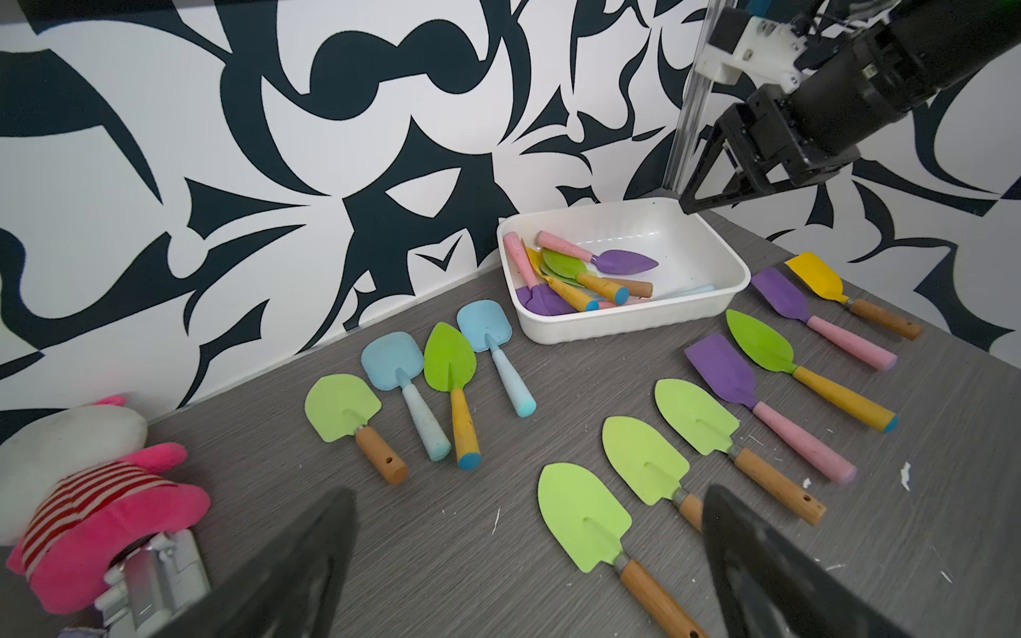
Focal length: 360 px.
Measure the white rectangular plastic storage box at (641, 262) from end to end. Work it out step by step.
Actual size ≈ 35.5 cm
Edges: (506, 283), (731, 249)
Apparent size = √((731 − 506)² + (283 − 249)²) = 228 px
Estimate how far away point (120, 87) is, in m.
0.306
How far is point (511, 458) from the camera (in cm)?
40.7
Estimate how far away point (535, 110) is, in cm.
57.0
